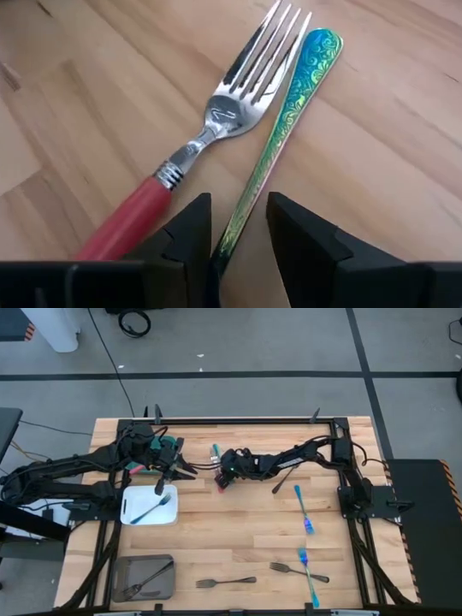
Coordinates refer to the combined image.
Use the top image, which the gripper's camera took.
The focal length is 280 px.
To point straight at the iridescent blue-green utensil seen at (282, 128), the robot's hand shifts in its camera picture up.
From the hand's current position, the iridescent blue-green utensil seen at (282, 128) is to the right.
